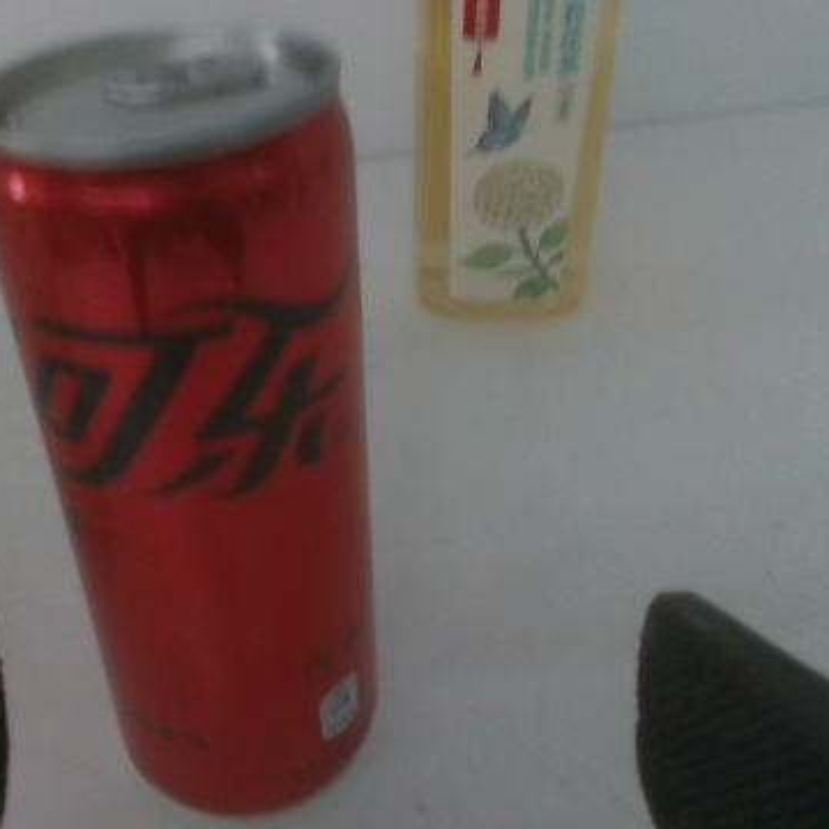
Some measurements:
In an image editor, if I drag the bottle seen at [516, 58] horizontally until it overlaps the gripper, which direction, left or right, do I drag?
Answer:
Left.
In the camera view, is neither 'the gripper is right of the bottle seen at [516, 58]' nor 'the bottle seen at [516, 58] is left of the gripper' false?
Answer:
No.
